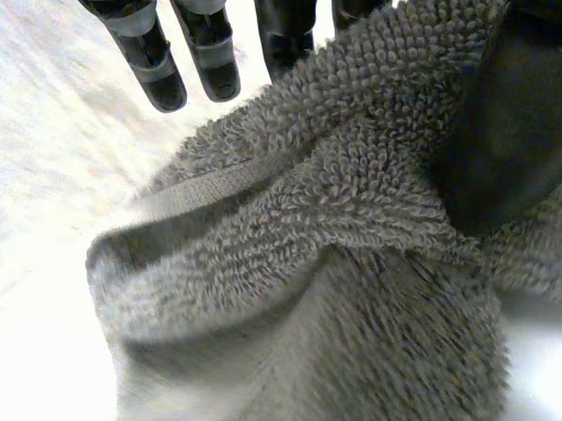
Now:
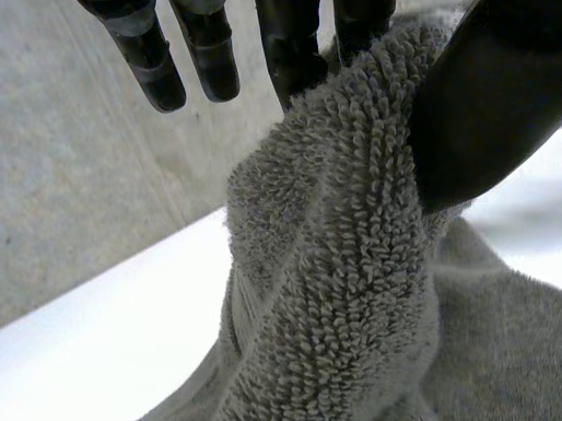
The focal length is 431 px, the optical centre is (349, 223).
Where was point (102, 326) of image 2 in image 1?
[32, 337]
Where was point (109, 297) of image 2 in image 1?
[48, 296]
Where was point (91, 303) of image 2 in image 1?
[24, 309]
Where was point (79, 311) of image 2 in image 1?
[6, 323]
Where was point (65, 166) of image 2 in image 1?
out of view
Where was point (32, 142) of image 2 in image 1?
out of view
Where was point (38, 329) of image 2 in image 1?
out of view
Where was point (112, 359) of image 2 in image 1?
[41, 385]
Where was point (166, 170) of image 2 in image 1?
[102, 113]
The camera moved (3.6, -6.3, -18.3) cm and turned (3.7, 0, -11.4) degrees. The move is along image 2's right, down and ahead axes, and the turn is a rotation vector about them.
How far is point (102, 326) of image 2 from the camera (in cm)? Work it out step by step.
Match in image 1: (32, 337)
Lens distortion: small
Without the rotation = (32, 337) rotated by (-3.7, 0, 11.4) degrees = (8, 301)
Disparity in x = 8 - 102 = -94 px
Pixels from centre = 8 - 349 = -341 px
Depth = (focal length * move right - pixels from centre * move ahead) / disparity = (431 * 3.6 - (-341) * (-18.3)) / (-94) = (1551.6 - 6240.3) / (-94) = -4688.7 / (-94) = 49.9 cm
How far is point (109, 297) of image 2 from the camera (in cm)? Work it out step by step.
Match in image 1: (48, 296)
Lens distortion: small
Without the rotation = (48, 296) rotated by (-3.7, 0, 11.4) degrees = (34, 263)
Disparity in x = 34 - 109 = -75 px
Pixels from centre = 34 - 349 = -315 px
Depth = (focal length * move right - pixels from centre * move ahead) / disparity = (431 * 3.6 - (-315) * (-18.3)) / (-75) = (1551.6 - 5764.5) / (-75) = -4212.9 / (-75) = 56.2 cm
